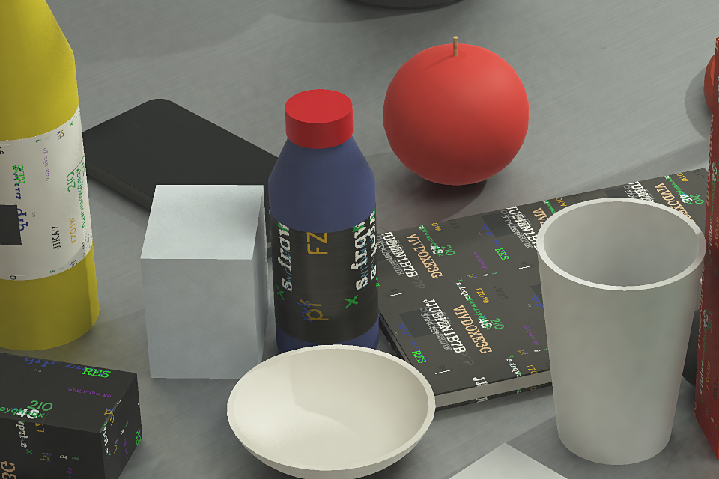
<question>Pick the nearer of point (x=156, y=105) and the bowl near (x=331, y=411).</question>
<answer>The bowl near (x=331, y=411).</answer>
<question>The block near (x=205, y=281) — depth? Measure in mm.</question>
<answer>1139 mm.</answer>
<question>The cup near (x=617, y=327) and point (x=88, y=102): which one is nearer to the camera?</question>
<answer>The cup near (x=617, y=327).</answer>
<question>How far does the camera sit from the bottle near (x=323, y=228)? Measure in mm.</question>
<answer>1129 mm.</answer>
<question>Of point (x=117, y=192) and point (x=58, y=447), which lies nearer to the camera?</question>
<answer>Point (x=58, y=447).</answer>
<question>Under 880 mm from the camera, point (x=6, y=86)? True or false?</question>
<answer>False.</answer>
